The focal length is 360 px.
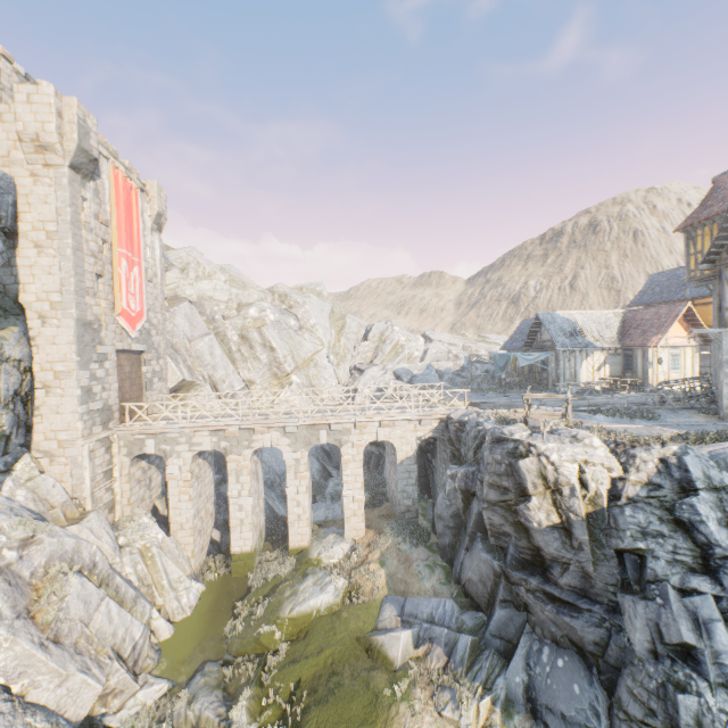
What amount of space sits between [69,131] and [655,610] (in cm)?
2645

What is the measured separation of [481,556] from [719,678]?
660 centimetres

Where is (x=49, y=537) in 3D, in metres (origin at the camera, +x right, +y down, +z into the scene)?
(-10.52, 5.80, 12.18)

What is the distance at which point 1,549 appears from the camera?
10992mm

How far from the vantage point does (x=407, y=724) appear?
400 inches

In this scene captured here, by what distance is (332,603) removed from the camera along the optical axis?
15172 millimetres

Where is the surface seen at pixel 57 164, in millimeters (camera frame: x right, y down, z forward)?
(-13087, -8522, 15539)

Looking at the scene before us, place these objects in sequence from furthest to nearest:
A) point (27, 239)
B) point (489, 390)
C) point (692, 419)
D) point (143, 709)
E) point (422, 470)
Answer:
point (489, 390), point (422, 470), point (692, 419), point (27, 239), point (143, 709)

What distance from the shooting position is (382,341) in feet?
137

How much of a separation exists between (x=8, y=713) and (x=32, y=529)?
4.71 meters

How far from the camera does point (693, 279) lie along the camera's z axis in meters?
20.1

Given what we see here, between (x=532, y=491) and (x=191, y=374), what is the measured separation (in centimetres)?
2473

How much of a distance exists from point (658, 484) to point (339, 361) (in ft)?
103

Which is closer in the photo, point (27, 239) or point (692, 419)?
point (27, 239)

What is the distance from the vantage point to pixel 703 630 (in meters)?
8.69

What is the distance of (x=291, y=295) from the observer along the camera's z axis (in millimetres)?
41156

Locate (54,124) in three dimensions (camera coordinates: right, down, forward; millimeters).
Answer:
(-12813, -9898, 15047)

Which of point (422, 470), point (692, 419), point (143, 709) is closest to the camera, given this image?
point (143, 709)

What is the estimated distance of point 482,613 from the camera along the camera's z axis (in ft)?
45.9

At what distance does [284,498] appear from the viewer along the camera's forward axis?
2733cm

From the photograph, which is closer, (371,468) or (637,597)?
(637,597)

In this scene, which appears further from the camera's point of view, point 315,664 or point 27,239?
point 27,239

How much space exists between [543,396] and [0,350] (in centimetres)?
2027
